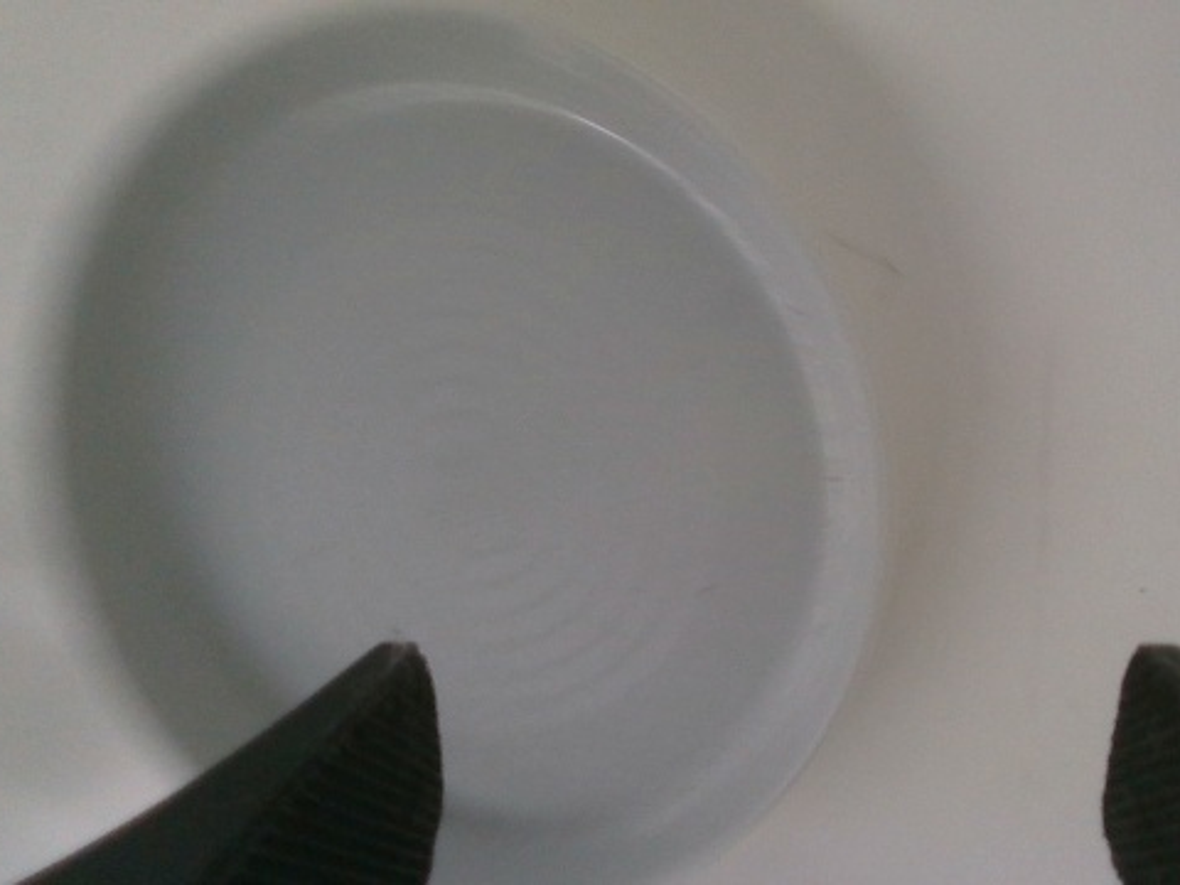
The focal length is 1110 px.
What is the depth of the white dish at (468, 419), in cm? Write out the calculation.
Physical span ≈ 18.9 cm
Edge pixels: (91, 255), (862, 636)
Span in pixels = √((862 − 91)² + (636 − 255)²) = 860 px
Depth = focal length × physical span ÷ span in pixels = 1110 × 18.9 ÷ 860 = 24.4 cm
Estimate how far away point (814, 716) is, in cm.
22.7
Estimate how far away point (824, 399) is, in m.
0.217
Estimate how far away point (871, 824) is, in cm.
22.7
